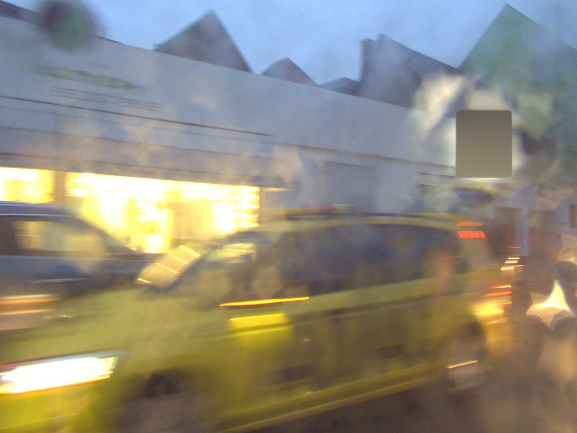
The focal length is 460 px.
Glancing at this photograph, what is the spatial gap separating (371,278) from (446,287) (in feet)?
2.70

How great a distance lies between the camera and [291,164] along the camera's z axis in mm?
11129

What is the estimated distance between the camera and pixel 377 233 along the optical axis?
385 cm

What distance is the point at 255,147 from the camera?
9635mm

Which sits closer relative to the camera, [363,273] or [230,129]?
[363,273]

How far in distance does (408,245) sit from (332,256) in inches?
30.1

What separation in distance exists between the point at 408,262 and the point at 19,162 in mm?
6303

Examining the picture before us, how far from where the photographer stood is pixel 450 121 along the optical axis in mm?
14055

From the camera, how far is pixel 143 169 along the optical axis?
819cm

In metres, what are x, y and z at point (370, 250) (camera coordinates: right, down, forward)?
(0.68, 0.27, 3.79)

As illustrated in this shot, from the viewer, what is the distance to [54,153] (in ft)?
24.5

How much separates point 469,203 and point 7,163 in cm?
672

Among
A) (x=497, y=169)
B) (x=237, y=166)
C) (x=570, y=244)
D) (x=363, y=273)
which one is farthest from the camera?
(x=570, y=244)

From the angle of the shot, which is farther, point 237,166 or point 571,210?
point 571,210

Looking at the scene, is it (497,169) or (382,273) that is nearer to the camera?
(382,273)

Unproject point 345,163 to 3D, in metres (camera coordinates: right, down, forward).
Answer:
(1.51, -1.34, 12.04)

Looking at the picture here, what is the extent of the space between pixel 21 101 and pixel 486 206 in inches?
296

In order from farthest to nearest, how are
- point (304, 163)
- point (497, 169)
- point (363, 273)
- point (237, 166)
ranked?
1. point (497, 169)
2. point (304, 163)
3. point (237, 166)
4. point (363, 273)

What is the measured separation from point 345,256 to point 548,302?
7410mm

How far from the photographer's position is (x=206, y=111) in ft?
32.4

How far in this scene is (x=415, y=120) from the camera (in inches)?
522

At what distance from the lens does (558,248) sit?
19.9 metres

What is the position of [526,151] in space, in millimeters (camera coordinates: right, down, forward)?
(5632, -1470, 10692)
